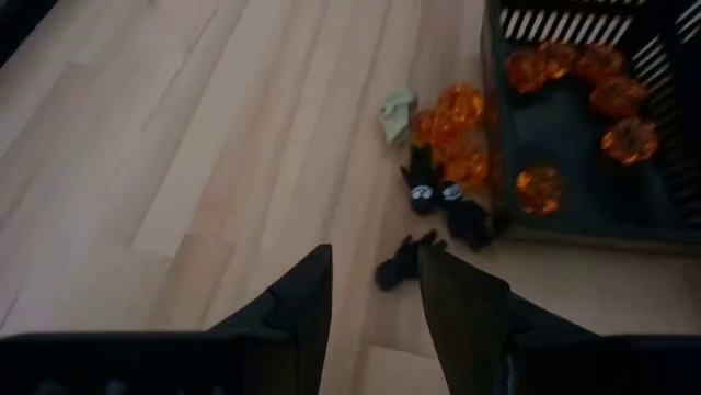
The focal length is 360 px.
Query: The surface at <636, 241> vs the surface at <219, 246>, which is nearer the lens? Reply in plain English.
Result: The surface at <636, 241>.
Query: Estimate the camera's range to the surface at <92, 245>. Answer in millimeters. Reply in plain English.
Result: Its depth is about 170 millimetres.
Query: What's the range from the camera to the surface at <501, 346>, in millimeters? Reply in plain English.
Result: About 63 millimetres.
Query: In this picture, how far from the camera is the surface at <532, 42>, in millimeters? Reply in plain English.
Result: Around 216 millimetres.
Query: Let me know the depth of the surface at <381, 59>. Answer in millimeters. Reply in plain English.
Result: It's about 220 millimetres away.
Query: Judging from the image, how far is the surface at <381, 59> from the surface at <219, 246>, in millimeters? Reply in plain English.
Result: About 145 millimetres apart.
Query: Need depth of the surface at <147, 150> from the camera. Answer in millimeters. Reply in plain English.
Result: Around 193 millimetres.
